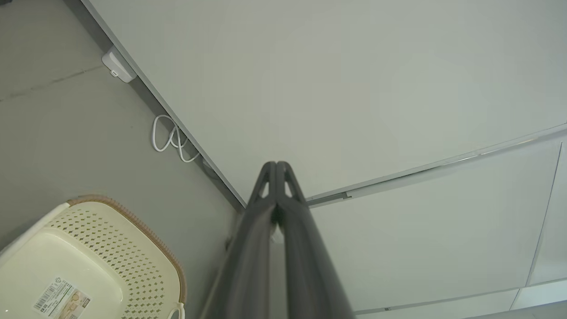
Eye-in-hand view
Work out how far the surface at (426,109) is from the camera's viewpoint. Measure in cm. 67.9
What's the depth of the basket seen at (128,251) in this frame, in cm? 44.1
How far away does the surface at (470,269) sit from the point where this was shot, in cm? 122.0
